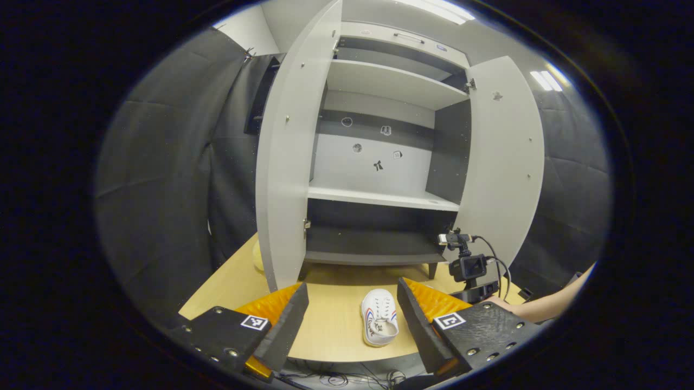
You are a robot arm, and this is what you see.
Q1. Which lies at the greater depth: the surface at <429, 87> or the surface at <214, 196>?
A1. surface at <214, 196>

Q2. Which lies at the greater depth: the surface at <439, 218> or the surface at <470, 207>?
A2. surface at <439, 218>

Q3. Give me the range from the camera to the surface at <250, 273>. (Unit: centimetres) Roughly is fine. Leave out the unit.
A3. 47

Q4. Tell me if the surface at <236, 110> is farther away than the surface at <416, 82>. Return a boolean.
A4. true

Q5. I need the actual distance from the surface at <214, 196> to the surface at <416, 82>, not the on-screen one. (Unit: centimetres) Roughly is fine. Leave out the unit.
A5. 97

